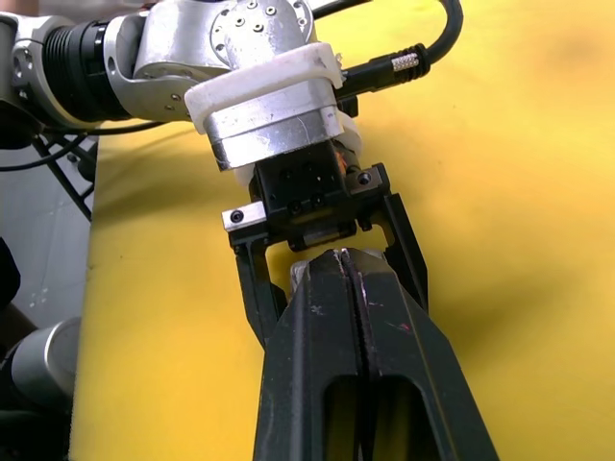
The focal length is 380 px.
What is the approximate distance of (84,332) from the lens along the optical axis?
0.654 feet

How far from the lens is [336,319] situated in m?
0.065

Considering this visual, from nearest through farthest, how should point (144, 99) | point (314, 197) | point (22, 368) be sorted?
point (314, 197) → point (144, 99) → point (22, 368)

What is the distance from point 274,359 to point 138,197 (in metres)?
0.232

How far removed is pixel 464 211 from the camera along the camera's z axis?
199 mm

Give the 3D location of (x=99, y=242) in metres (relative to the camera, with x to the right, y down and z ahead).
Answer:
(-0.135, 0.011, 0.241)

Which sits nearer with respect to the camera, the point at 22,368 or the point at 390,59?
the point at 390,59

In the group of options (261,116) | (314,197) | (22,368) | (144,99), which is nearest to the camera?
(261,116)

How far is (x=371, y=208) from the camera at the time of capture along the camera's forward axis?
0.167 metres

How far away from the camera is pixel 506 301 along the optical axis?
0.165m

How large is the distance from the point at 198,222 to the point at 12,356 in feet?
0.778

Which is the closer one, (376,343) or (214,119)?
(376,343)

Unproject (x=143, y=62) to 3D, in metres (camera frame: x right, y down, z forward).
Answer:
(-0.083, -0.082, 0.189)

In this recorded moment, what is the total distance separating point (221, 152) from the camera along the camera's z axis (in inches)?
4.57

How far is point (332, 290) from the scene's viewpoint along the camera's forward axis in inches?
2.80

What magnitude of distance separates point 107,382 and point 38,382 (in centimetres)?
19.9

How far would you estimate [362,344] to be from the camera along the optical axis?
61 millimetres

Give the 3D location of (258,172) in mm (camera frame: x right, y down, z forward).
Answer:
(-19, -21, 149)

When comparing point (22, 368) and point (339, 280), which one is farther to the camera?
point (22, 368)

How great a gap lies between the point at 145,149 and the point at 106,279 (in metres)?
0.120

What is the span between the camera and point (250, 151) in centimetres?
11.5

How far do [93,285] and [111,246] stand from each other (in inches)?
1.11

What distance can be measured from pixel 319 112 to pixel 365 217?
0.071 metres
